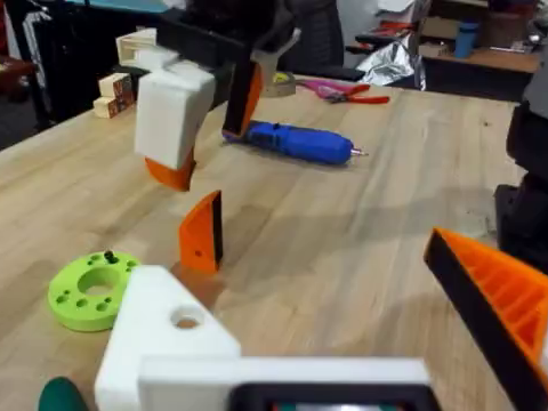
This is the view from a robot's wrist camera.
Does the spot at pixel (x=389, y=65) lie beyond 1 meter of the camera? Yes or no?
yes

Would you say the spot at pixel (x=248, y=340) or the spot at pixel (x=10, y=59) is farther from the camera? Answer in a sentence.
Given the spot at pixel (x=248, y=340) and the spot at pixel (x=10, y=59), the farther one from the lens is the spot at pixel (x=10, y=59).

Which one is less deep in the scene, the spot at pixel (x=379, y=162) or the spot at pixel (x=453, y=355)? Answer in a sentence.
In the depth comparison of the spot at pixel (x=379, y=162) and the spot at pixel (x=453, y=355), the closer one is the spot at pixel (x=453, y=355).

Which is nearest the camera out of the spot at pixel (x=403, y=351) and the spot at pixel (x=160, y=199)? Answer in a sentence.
Of the two, the spot at pixel (x=403, y=351) and the spot at pixel (x=160, y=199), the one nearest the camera is the spot at pixel (x=403, y=351).

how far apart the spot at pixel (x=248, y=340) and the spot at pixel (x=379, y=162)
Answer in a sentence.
A string stretched from the spot at pixel (x=248, y=340) to the spot at pixel (x=379, y=162) would measure 0.379 meters.

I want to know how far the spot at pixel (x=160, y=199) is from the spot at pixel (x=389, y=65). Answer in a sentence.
From the spot at pixel (x=160, y=199) to the spot at pixel (x=389, y=65) it is 1.280 meters.

